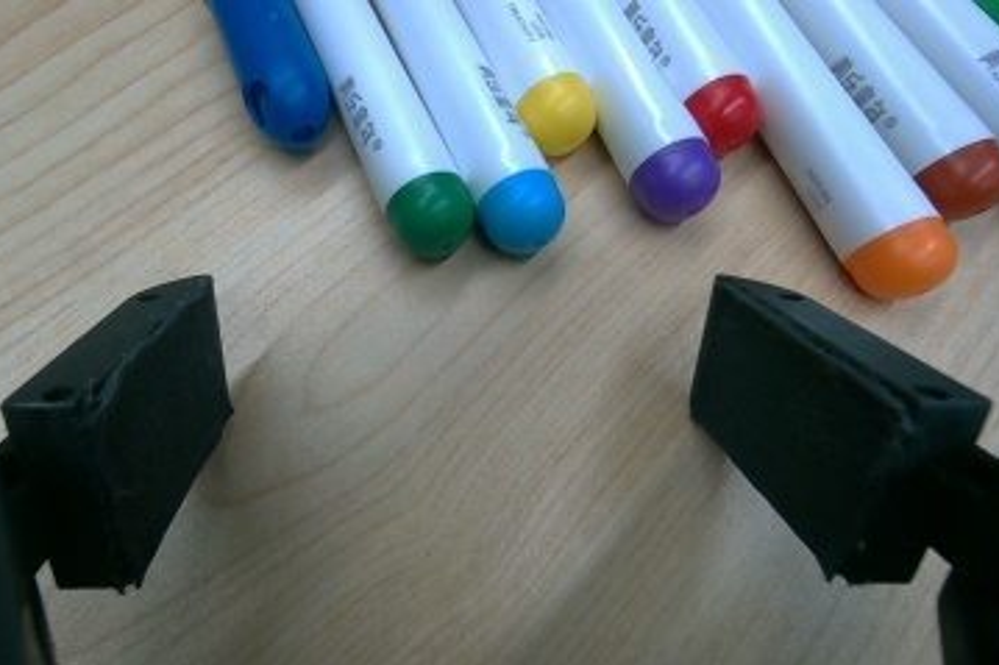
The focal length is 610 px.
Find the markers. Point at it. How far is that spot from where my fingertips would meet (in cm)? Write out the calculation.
Where the fingertips would meet: at (449, 307), depth ≈ 10.8 cm
Markers: at (499, 126), depth ≈ 10.7 cm
Ahead = object depth − fingertip depth = 10.7 − 10.8 = -0.1 cm
Right of the fingertips ≈ 0.9 cm
Down from the fingertips ≈ -3.2 cm
Straight-line distance = √(ahead² + right² + down²) = √((-0.1)² + 0.9² + (-3.2)²) = 3.3 cm
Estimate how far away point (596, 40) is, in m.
0.12
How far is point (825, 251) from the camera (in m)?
0.11
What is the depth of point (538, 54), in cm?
11.4
